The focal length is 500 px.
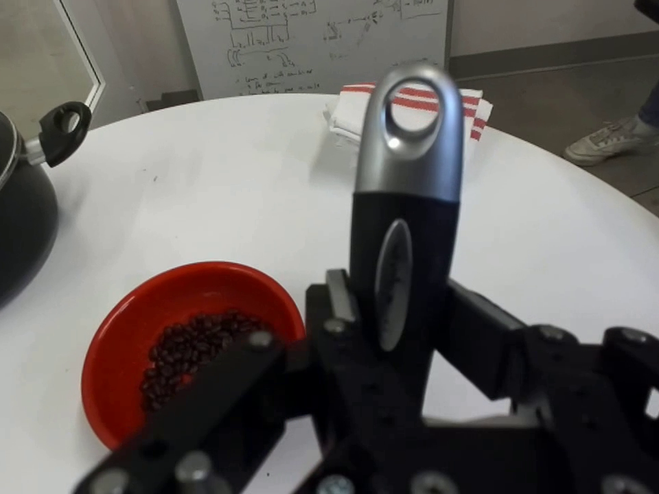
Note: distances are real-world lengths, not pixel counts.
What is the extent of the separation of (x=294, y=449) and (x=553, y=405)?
0.297 m

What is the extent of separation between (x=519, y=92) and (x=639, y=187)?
608mm

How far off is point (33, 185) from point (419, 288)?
0.468m

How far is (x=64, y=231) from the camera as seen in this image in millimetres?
537

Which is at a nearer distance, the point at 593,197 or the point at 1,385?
the point at 1,385

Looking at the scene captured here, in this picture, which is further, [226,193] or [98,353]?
[226,193]

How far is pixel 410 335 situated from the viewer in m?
0.151

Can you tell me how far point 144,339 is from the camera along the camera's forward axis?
405 millimetres

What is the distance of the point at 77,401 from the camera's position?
1.324 ft

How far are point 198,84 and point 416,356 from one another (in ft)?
6.648

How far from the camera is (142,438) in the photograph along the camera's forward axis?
0.286 feet

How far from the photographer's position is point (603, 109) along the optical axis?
1.859 meters

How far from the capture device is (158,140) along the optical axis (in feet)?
2.068

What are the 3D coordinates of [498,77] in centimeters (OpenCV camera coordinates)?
(67.2, -68.2, 207.2)

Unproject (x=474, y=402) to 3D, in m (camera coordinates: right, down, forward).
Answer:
(0.104, 0.113, 0.373)

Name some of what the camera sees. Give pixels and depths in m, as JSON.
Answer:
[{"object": "spoon", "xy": [405, 240], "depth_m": 0.144}]

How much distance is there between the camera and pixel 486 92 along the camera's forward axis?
2.019 m

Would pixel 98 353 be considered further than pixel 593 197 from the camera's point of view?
No
